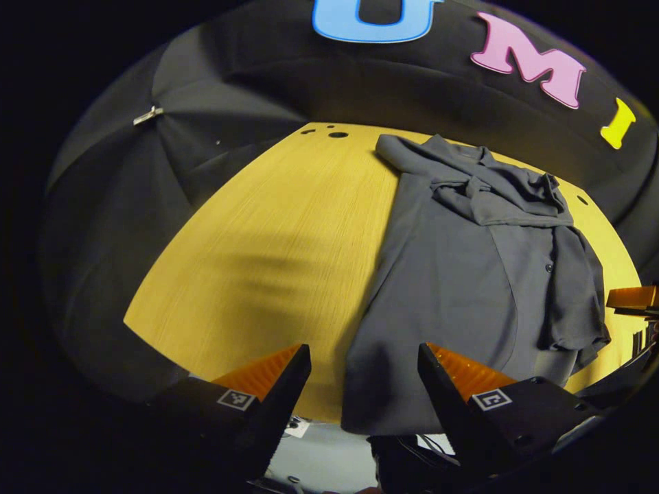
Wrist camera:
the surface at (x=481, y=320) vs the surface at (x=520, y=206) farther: the surface at (x=520, y=206)
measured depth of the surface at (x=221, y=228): 12 in
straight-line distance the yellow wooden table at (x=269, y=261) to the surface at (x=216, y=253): 3 in
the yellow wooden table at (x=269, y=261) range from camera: 10 in
